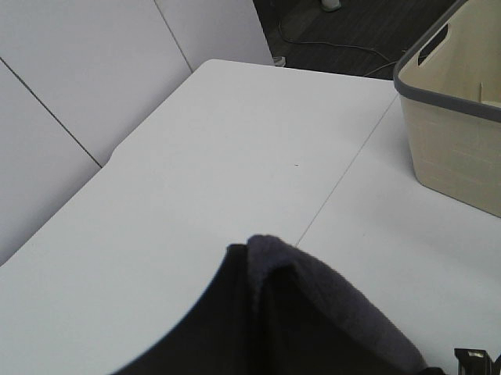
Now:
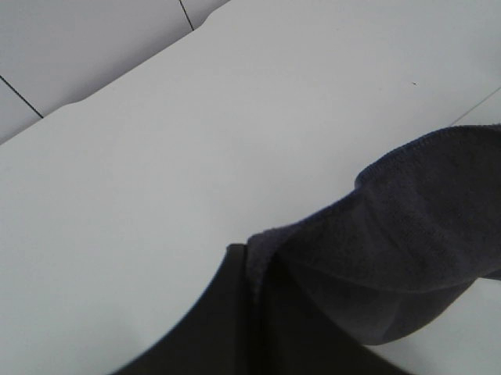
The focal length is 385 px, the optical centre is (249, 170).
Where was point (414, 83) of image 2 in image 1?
[295, 166]
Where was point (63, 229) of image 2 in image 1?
out of view
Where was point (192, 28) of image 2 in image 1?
[100, 166]
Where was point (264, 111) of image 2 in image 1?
[181, 222]
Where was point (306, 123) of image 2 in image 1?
[219, 222]
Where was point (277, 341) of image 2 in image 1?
on the gripper
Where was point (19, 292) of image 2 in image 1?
out of view
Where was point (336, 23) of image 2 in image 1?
[222, 132]
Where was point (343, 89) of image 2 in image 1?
[242, 185]
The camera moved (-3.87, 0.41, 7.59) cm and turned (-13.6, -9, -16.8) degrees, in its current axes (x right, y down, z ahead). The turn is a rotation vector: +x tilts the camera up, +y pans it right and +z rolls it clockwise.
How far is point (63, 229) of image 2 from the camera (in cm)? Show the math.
Match in image 1: out of view, so can't triangulate
Estimated depth ≈ 67.0 cm
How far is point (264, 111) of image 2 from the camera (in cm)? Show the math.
Match in image 1: (181, 222)
Lens distortion: small
With the camera's turn undone = (181, 222) rotated by (13.6, 9, 16.8) degrees = (243, 118)
Disparity in x = 243 - 264 = -21 px
Pixels from centre = 243 - 249 = -6 px
Depth = (focal length · move right - pixels from centre · move ahead) / disparity = (385 · (-3.87) - (-6) · 7.59) / (-21) = (-1489.95 - (-45.54)) / (-21) = -1444.41 / (-21) = 68.8 cm
